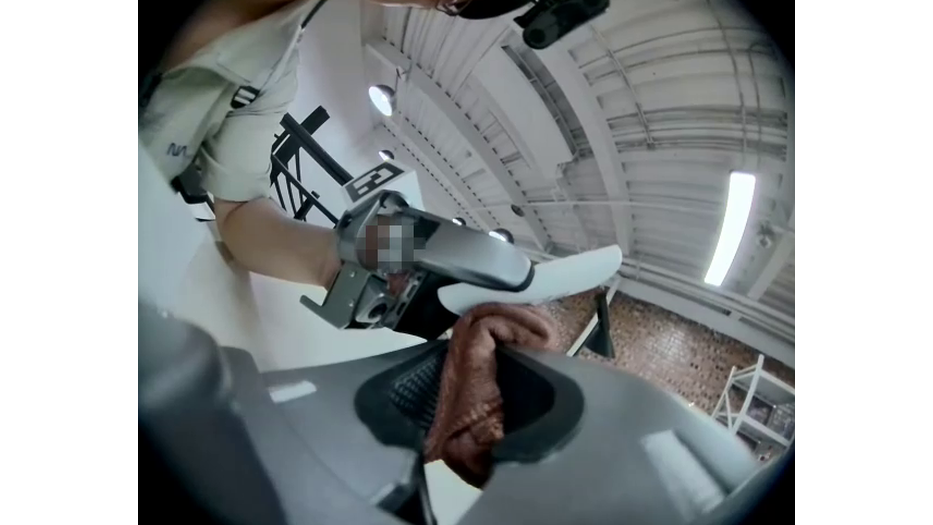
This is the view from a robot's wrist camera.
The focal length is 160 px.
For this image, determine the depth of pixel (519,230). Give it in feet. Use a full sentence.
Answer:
In this image, the depth of pixel (519,230) is roughly 14.4 feet.
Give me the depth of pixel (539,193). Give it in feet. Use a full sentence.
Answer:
The photo places pixel (539,193) at a depth of 9.0 feet.
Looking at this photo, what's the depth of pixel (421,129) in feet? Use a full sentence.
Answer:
Measured from the camera, pixel (421,129) is 11.2 feet away.
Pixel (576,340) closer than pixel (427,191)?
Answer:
yes
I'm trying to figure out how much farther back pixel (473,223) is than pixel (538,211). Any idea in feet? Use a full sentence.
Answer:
The distance from the camera to pixel (473,223) minus the distance to pixel (538,211) comes out to 11.0 feet.
